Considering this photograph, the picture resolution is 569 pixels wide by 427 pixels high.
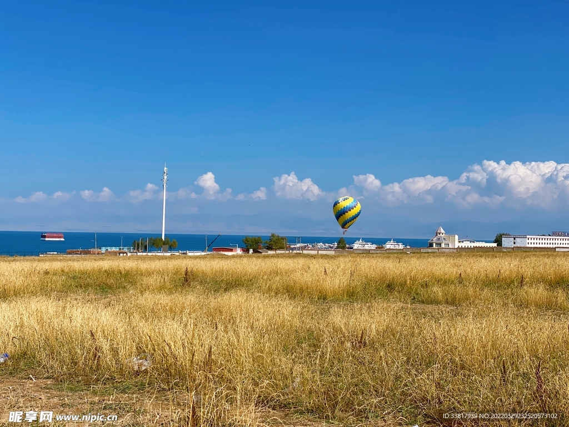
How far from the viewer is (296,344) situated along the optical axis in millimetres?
6898

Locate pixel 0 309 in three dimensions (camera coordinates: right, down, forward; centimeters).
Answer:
(-554, 188, 882)

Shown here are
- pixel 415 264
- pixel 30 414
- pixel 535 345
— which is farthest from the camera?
pixel 415 264

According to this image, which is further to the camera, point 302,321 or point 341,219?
point 341,219

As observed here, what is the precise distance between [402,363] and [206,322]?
12.2ft

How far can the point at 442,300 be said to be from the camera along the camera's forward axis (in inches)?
477

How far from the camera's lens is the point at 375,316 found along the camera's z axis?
26.7 feet

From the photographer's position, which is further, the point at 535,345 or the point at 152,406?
the point at 535,345

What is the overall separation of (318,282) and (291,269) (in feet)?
15.8

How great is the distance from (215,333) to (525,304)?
8102 millimetres

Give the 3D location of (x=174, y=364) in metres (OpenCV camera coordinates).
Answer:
(-1.41, 1.94, 5.82)

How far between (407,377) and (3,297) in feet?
42.2

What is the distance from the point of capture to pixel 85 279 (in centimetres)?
1723

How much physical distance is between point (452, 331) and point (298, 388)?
8.92ft

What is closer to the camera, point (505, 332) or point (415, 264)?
point (505, 332)

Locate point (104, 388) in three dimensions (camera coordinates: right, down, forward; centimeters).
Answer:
(-216, 209, 541)

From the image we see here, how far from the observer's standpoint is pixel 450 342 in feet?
20.5

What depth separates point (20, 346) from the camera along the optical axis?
6.88 meters

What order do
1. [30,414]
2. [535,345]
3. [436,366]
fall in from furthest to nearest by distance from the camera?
[535,345] → [436,366] → [30,414]

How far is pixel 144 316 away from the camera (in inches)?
346

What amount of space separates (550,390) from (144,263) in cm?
2143

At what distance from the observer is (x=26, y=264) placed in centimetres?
2425

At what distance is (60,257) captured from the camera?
194 ft
